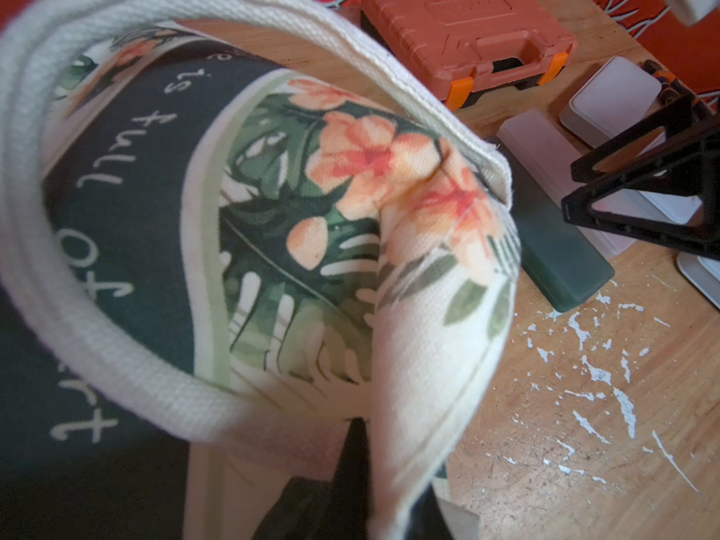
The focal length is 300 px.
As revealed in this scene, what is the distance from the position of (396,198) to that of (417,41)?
35.4 centimetres

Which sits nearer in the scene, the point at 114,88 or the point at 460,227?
the point at 460,227

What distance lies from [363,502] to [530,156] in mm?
392

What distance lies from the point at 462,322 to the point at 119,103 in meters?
0.14

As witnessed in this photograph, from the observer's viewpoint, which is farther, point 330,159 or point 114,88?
point 114,88

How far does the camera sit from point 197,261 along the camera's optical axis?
0.10 metres

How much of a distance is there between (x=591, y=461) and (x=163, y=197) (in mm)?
342

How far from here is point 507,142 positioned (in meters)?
0.36

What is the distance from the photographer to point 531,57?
40.1 cm

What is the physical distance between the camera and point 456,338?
0.07 metres

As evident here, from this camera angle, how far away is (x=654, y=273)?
333mm

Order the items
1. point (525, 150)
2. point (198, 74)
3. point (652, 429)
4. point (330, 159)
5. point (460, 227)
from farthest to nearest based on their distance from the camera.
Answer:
point (525, 150), point (652, 429), point (198, 74), point (330, 159), point (460, 227)

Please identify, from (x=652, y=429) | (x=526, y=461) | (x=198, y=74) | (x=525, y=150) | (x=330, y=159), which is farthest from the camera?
(x=525, y=150)

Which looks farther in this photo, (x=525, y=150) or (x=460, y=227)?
(x=525, y=150)

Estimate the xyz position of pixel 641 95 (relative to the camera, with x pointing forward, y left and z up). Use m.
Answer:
(0.429, -0.428, 0.248)

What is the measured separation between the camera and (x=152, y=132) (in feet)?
0.36

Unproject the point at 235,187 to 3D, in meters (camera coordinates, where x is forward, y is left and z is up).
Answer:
(0.106, 0.042, 0.027)

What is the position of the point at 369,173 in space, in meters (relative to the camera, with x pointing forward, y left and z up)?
(0.098, -0.004, 0.030)

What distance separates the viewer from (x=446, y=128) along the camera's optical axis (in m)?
0.10

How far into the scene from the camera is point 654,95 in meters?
0.43

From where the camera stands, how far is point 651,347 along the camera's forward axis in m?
0.30

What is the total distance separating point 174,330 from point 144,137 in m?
0.07

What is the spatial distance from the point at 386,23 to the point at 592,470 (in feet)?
1.62
